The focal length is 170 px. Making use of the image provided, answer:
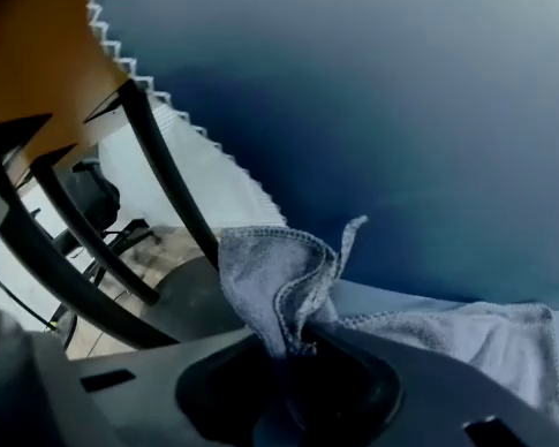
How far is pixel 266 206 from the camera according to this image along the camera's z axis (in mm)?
839

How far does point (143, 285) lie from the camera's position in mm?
647

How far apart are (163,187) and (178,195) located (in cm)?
5.2

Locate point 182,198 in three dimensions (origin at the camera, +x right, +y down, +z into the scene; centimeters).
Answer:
(-30.5, -7.9, 51.8)

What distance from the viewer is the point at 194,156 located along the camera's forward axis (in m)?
0.777

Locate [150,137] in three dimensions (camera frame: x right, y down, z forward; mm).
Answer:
(-361, -239, 407)

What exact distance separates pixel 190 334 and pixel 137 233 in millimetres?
919

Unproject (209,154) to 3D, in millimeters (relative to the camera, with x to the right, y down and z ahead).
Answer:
(-324, -313, 753)

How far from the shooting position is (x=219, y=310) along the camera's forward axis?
22.29 inches

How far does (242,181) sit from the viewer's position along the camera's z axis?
0.787m

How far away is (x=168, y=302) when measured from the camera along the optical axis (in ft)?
2.147

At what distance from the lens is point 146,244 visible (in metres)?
1.113

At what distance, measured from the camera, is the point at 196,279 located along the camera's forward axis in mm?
717

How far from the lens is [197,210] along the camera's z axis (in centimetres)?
56.9

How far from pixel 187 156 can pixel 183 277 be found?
576 mm
